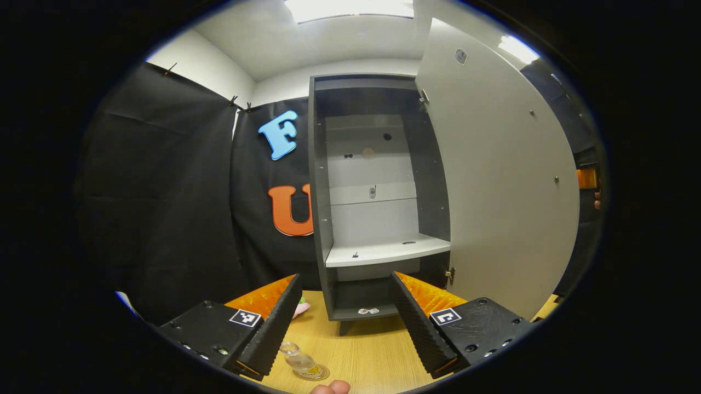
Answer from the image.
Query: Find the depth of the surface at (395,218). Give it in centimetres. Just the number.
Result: 65.5
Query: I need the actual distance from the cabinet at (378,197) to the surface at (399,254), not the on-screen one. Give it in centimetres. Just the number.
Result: 31.6
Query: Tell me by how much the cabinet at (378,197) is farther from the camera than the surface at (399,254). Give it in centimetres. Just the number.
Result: 27.6
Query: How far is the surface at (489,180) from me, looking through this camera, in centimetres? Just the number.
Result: 25.1
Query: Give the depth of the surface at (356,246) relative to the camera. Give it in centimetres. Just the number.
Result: 53.8
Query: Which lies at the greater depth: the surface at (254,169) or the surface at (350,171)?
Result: surface at (254,169)
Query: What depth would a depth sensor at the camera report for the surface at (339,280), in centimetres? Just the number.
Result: 62.3
